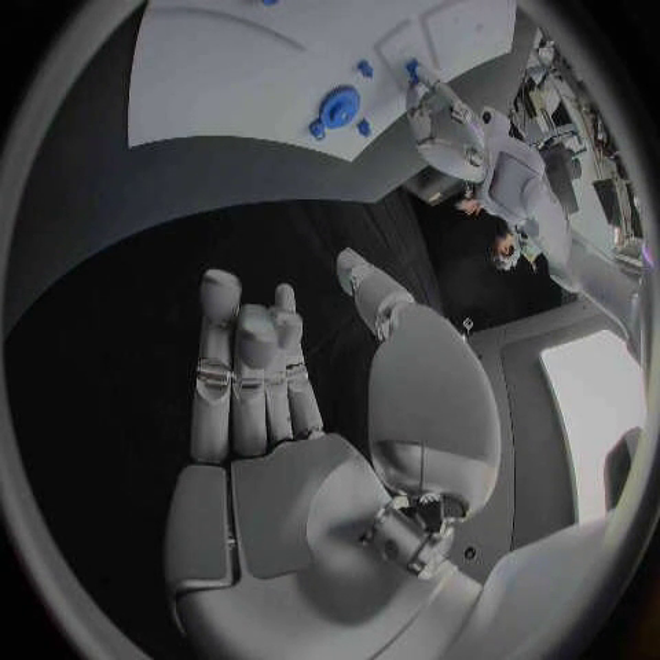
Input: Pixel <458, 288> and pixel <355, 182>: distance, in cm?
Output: It's about 322.8 centimetres.
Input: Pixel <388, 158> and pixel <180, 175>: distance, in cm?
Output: It's about 49.5 centimetres.
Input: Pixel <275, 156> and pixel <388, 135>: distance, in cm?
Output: It's about 26.0 centimetres.
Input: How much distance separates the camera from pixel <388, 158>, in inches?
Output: Roughly 16.4 inches from the viewpoint.
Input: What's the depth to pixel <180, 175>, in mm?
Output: It's 156 millimetres away.
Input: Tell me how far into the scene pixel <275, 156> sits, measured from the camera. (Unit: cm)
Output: About 23.6 centimetres.
